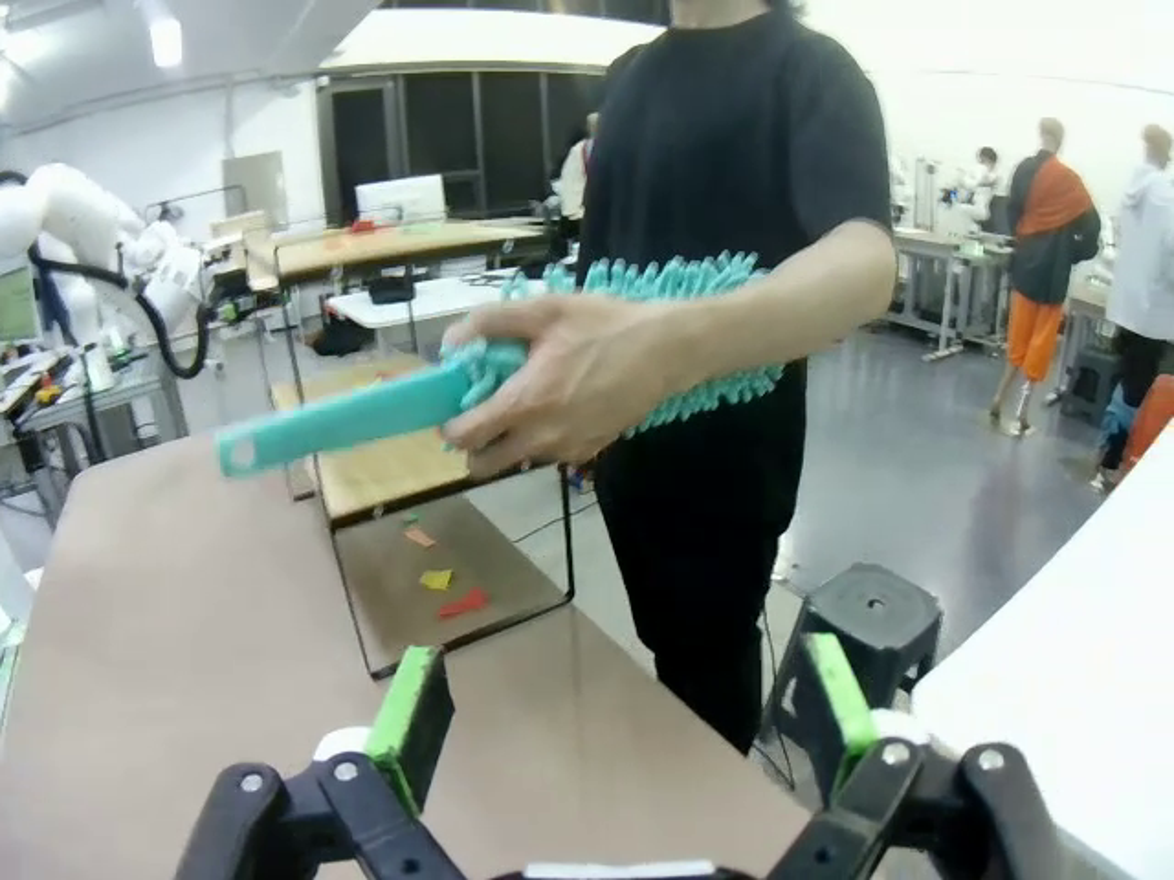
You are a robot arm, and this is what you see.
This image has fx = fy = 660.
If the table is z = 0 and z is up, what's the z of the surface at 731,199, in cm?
34.8 cm.
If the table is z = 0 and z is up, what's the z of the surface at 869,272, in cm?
31.1 cm.
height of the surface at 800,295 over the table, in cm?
30.5 cm.
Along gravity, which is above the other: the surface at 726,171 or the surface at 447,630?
The surface at 726,171.
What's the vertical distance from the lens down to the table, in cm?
39.6 cm.
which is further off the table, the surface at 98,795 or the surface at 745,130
The surface at 745,130.
